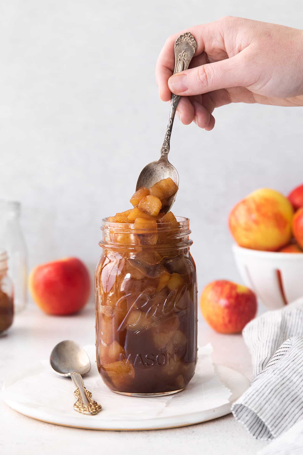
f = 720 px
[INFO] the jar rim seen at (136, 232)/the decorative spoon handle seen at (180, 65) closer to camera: The jar rim
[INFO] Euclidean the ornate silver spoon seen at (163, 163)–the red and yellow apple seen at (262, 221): 20 centimetres
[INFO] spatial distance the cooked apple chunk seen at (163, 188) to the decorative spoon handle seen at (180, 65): 12 centimetres
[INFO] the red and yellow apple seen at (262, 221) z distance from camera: 73 centimetres
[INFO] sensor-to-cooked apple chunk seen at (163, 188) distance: 52 centimetres
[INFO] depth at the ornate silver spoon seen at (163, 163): 57 centimetres
